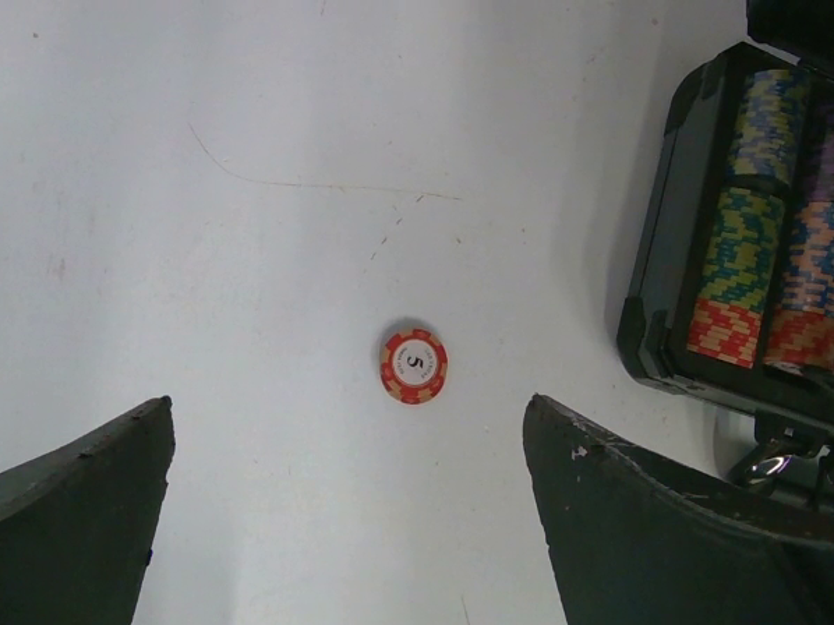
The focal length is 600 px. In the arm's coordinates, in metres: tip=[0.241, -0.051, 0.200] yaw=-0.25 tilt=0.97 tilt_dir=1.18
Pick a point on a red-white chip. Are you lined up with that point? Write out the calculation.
Red-white chip: at (412, 349)
Going straight down, the gripper lands at: (283, 399)
Error right in the image ~ 0.074 m
Error up in the image ~ 0.028 m
Image right, in the arm's axes = (cos(yaw), sin(yaw)) = (cos(-0.25), sin(-0.25)) = (0.969, -0.247)
Image up, in the arm's axes = (-sin(yaw), cos(yaw)) = (0.247, 0.969)
Move = error right * image right + error up * image up = 0.074 * (0.969, -0.247) + 0.028 * (0.247, 0.969) = (0.079, 0.009) m
Target = tip + move = (0.241, -0.051) + (0.079, 0.009) = (0.320, -0.042) m
Distance to move = sqrt(0.079**2 + 0.009**2) = 0.080 m
Lined up (within 0.02 m)? 0.080 >= 0.02, so no
